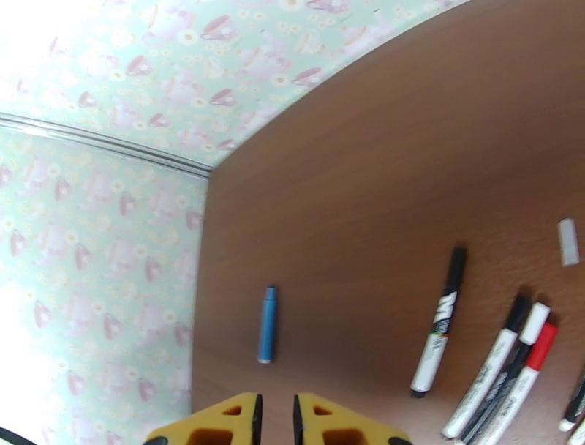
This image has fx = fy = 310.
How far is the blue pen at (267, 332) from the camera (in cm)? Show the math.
True size ~ 12.1 cm
Edges: (265, 363), (271, 285)
Apparent size = sqrt((271 - 265)**2 + (363 - 285)**2) = 78 px
Depth = focal length * true size / apparent size = 310 * 12.1 / 78 = 48.1 cm
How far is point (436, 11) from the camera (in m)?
0.31
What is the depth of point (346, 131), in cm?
41.4
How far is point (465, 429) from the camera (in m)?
0.20
